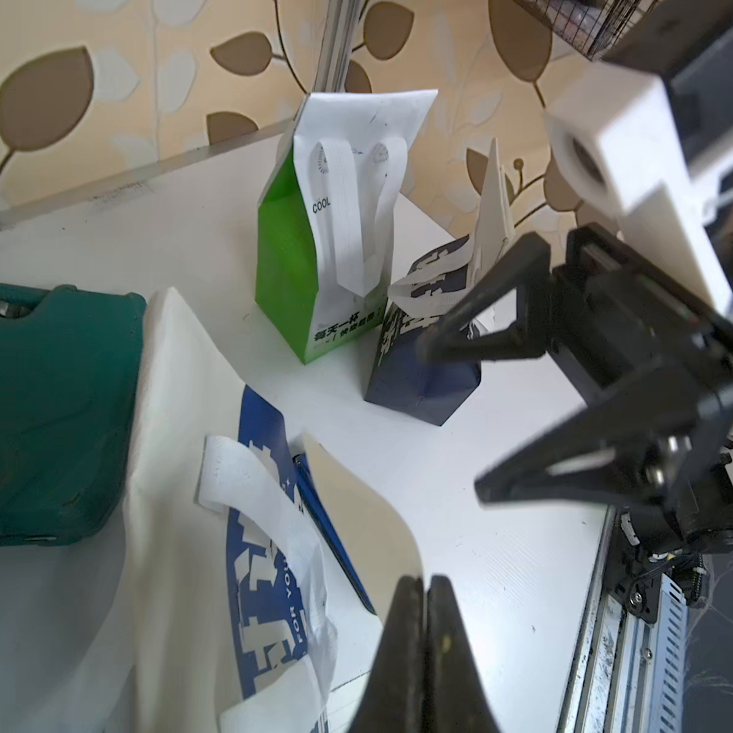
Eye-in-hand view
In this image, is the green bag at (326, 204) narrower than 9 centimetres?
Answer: No
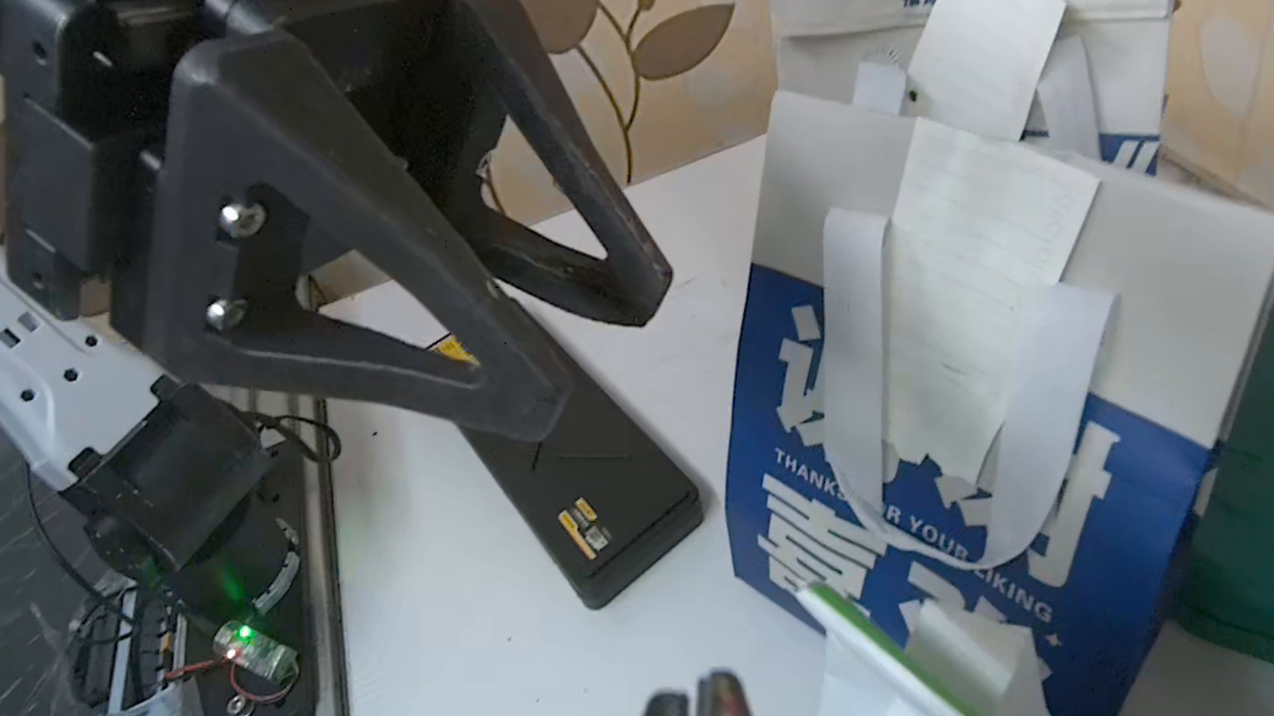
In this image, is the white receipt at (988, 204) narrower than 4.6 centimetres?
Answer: No
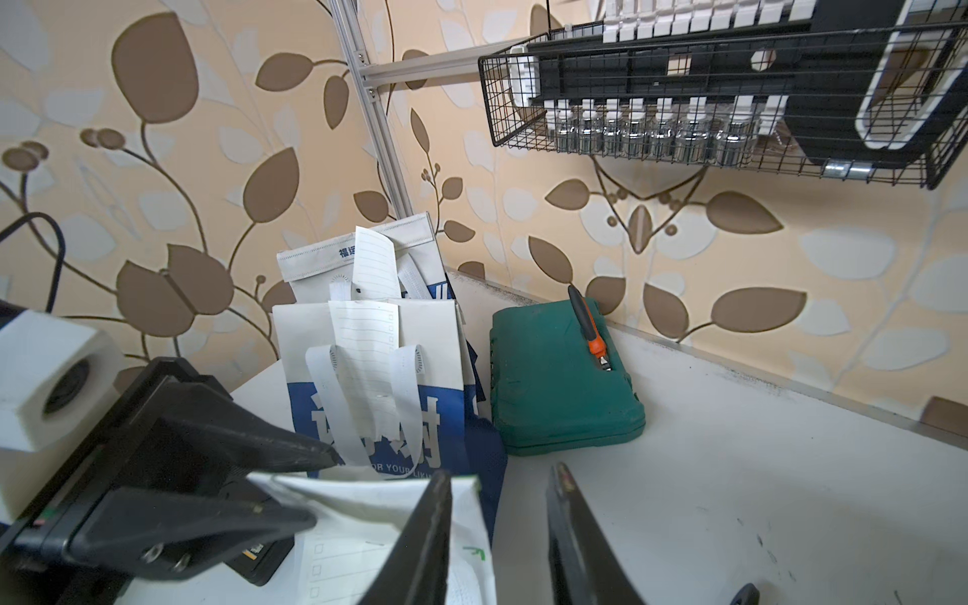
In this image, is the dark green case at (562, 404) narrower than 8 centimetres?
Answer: No
